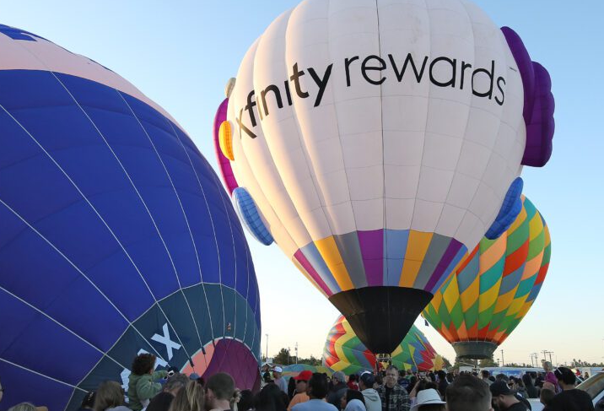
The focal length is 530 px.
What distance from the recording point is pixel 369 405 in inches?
225

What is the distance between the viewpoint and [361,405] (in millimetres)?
3660

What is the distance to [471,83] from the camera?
11.8 m

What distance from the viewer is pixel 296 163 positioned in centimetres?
1216

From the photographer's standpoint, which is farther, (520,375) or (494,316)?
(494,316)

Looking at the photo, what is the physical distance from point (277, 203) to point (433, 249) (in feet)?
12.5

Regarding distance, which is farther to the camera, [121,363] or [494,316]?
[494,316]

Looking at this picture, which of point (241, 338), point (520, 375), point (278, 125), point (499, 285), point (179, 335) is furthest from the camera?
point (499, 285)

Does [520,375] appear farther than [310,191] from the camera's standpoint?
Yes

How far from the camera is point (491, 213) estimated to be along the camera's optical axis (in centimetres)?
1294

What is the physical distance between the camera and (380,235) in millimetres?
11891

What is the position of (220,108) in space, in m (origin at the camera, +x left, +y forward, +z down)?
(2.16, 14.57, -2.58)

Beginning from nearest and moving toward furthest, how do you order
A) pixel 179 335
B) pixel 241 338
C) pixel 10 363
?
pixel 10 363
pixel 179 335
pixel 241 338

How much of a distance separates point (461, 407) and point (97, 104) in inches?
240

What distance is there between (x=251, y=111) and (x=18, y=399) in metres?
9.00

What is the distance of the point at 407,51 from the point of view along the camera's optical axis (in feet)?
38.3

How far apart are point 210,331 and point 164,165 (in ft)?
7.26

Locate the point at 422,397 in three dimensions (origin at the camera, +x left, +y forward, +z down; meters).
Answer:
(-0.76, 3.28, 1.21)

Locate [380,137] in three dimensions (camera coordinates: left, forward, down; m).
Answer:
(-1.70, 11.60, -1.47)

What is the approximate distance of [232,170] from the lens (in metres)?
14.1

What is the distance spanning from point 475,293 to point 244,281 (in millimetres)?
17611

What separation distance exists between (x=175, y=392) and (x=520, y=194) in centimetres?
1277

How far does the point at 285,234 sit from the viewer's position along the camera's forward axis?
13237 mm
